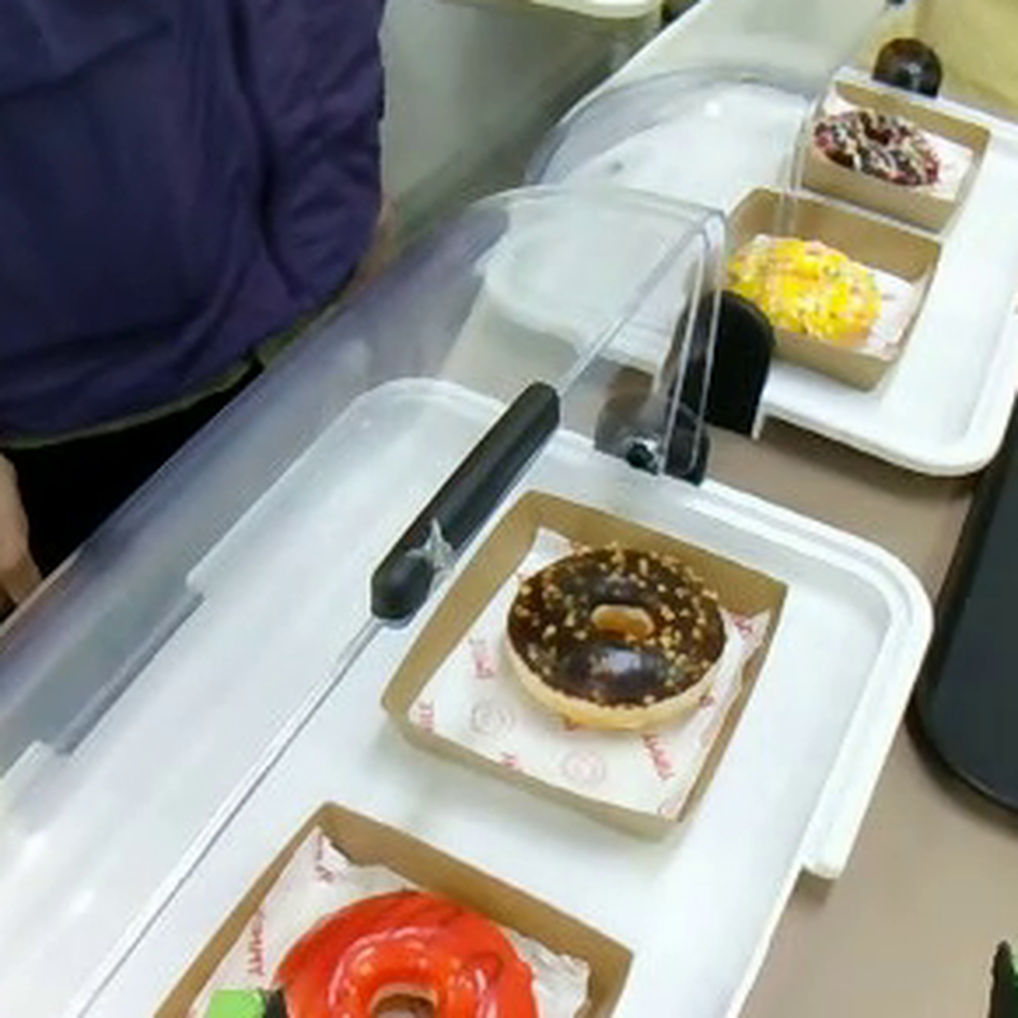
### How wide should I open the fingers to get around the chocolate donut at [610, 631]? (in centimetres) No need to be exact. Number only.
9

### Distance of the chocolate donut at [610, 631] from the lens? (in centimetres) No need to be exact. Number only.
53

